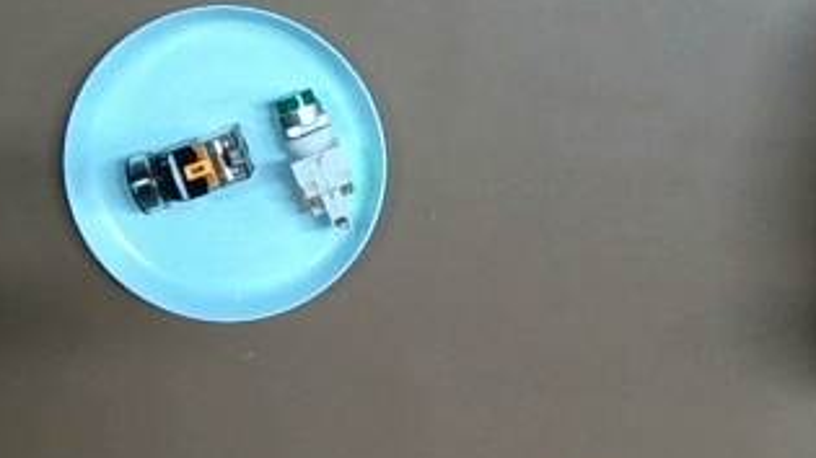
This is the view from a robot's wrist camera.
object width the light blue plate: 18 cm
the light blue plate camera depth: 59 cm
